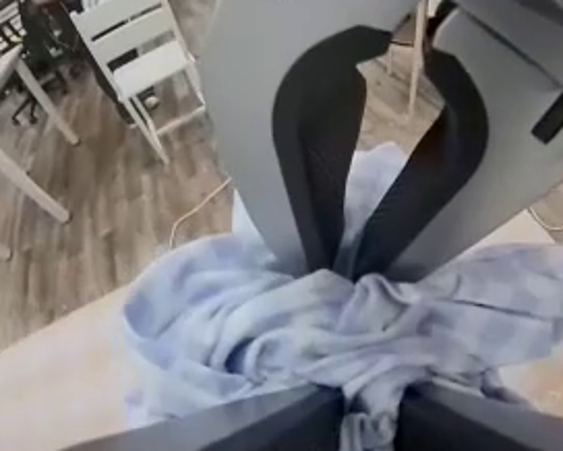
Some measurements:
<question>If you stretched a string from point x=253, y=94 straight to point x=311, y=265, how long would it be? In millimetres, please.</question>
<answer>64 mm.</answer>
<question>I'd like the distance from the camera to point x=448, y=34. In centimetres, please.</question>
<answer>6.8 cm.</answer>
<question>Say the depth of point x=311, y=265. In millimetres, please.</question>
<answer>117 mm.</answer>
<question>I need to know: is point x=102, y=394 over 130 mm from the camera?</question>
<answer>Yes.</answer>
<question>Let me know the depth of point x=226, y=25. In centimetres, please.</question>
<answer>8.6 cm.</answer>
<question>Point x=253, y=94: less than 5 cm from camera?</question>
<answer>No.</answer>
